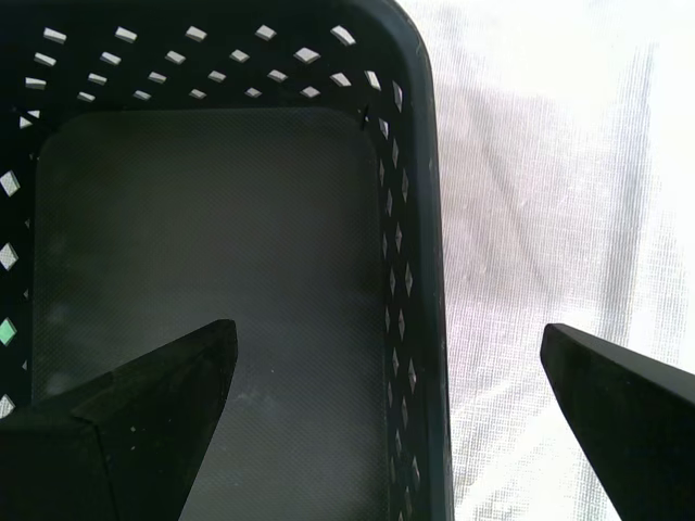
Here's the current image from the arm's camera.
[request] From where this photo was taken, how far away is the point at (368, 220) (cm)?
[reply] From where the picture was taken, the point at (368, 220) is about 14.9 cm away.
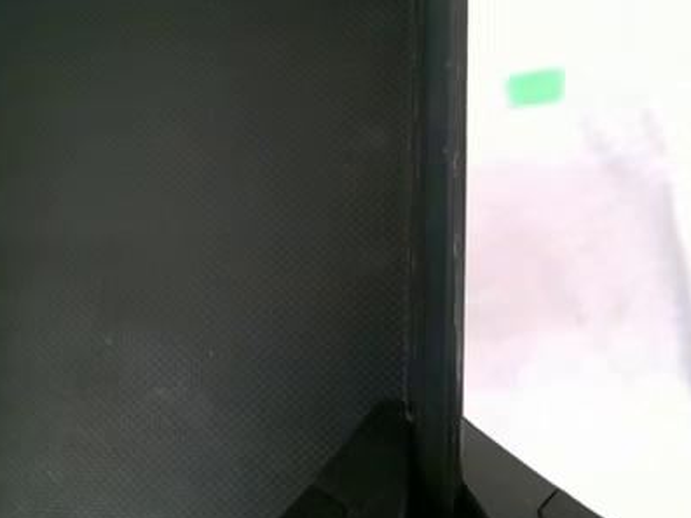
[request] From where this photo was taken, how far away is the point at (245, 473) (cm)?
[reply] From where the picture was taken, the point at (245, 473) is about 14.3 cm away.
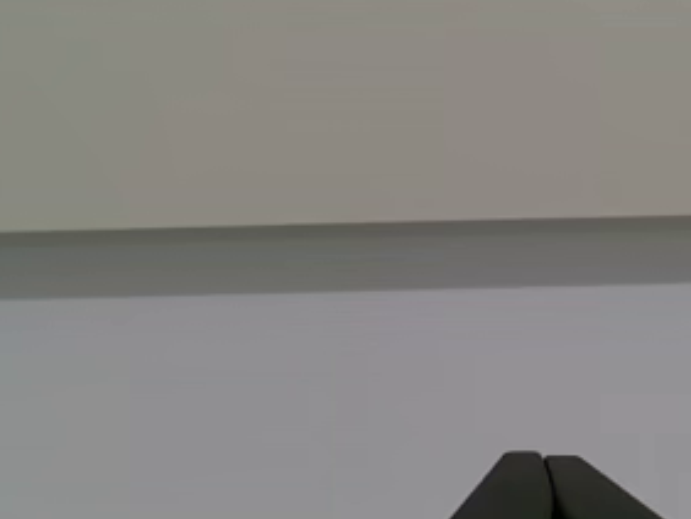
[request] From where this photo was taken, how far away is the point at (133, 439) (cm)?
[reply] From where the picture was taken, the point at (133, 439) is about 53.8 cm away.
